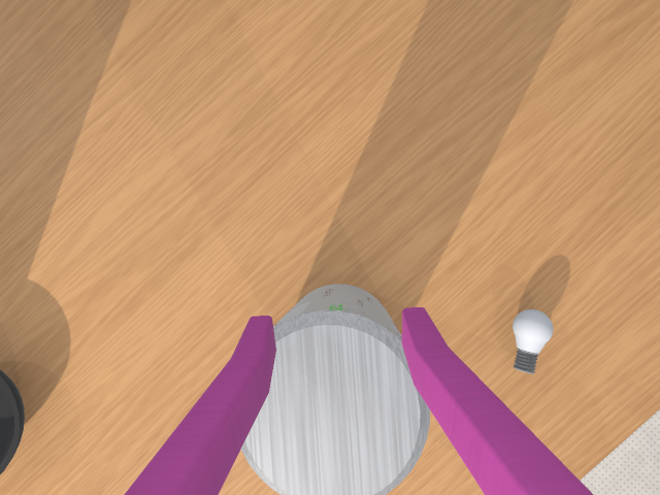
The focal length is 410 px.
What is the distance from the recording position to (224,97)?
26.0 centimetres

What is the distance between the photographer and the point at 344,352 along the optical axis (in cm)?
13.3

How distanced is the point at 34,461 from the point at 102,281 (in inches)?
4.86

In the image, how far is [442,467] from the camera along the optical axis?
0.25 meters

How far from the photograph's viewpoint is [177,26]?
0.860ft

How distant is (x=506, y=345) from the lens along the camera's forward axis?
250mm

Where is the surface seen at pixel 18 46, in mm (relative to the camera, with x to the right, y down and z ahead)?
(-202, -130, 267)

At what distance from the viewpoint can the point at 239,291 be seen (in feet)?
0.85

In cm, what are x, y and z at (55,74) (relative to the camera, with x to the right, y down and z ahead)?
(-17.7, -11.1, 26.6)

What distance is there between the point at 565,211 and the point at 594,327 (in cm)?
7.1

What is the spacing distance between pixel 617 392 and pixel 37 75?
1.348 feet

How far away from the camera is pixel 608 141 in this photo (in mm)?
248

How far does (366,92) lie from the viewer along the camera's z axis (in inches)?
10.07

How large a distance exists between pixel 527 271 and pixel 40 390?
314 millimetres
